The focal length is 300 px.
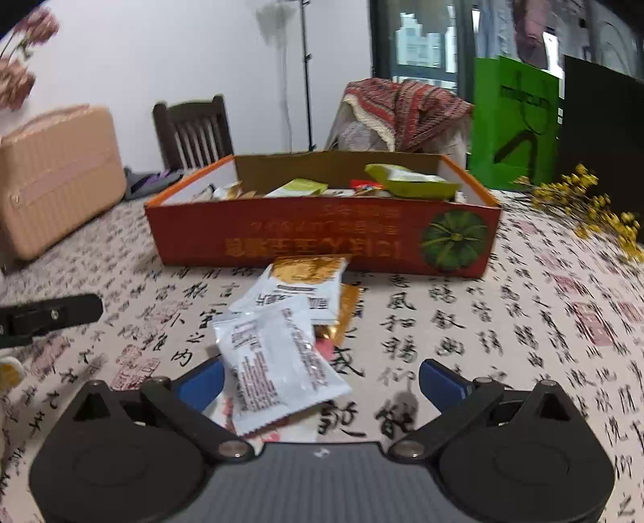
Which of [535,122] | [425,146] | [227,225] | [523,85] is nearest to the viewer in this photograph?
[227,225]

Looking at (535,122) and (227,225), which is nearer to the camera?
(227,225)

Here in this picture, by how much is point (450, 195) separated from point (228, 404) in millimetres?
209

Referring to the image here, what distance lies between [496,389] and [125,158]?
954 mm

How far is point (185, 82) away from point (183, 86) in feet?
0.079

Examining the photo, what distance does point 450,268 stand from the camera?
24.2 cm

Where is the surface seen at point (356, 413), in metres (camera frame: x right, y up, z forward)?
(0.018, -0.066, 0.150)

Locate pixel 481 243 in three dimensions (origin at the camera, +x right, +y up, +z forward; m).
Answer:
(0.132, 0.039, 0.223)

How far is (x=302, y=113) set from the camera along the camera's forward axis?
1554mm

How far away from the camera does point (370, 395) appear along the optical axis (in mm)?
159

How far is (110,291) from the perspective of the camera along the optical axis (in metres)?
0.255

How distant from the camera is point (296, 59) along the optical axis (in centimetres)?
134.8

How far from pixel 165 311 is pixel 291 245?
122mm

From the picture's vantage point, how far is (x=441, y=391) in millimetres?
106

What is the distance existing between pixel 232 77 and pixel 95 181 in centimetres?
103.2

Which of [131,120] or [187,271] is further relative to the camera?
[131,120]

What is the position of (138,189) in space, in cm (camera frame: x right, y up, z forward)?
(-41.4, 22.6, 55.2)

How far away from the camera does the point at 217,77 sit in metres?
0.996

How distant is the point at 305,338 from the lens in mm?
157

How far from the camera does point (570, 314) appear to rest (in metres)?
0.196

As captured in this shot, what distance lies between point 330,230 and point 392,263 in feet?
0.196

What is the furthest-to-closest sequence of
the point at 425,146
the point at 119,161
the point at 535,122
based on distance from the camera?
the point at 425,146
the point at 119,161
the point at 535,122
